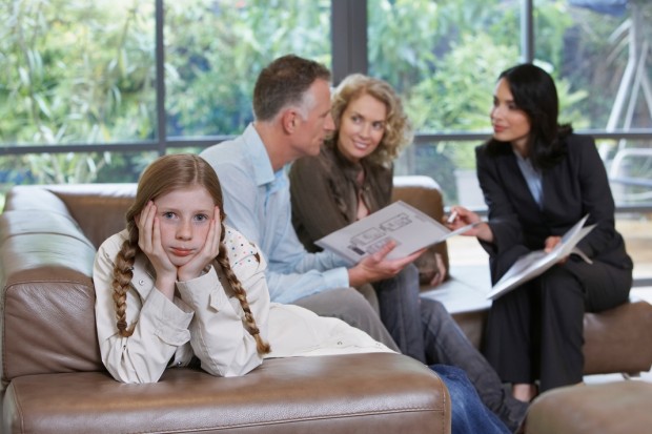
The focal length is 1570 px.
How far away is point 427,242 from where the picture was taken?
4.82 meters

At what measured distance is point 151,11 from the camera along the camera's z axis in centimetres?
747

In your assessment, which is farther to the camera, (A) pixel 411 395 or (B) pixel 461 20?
(B) pixel 461 20

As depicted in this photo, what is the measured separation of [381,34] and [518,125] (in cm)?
233

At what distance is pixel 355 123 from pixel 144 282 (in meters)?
2.01

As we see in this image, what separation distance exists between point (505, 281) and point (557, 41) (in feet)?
10.5

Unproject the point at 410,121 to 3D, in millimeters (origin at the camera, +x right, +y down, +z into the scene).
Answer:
(305, -344, 5646)

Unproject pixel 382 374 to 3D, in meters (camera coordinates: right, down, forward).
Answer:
(0.12, 0.34, 3.34)

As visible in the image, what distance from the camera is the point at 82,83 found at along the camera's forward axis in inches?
291

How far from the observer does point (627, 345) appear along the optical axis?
211 inches

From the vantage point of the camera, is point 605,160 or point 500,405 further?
point 605,160

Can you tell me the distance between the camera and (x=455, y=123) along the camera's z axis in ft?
26.7

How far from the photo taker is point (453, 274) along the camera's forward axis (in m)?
6.27

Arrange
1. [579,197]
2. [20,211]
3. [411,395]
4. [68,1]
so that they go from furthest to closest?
[68,1] → [579,197] → [20,211] → [411,395]

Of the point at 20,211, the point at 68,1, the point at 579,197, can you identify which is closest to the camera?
the point at 20,211

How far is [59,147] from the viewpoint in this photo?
24.2 feet

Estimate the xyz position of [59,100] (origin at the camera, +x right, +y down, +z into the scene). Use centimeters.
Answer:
(-125, -55, 736)

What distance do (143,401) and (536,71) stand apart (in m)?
2.98

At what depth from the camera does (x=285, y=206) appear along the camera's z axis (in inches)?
188

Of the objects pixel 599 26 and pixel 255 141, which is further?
pixel 599 26

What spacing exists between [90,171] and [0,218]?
3.03m

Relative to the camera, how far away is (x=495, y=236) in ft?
18.3

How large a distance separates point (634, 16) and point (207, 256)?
18.0 ft
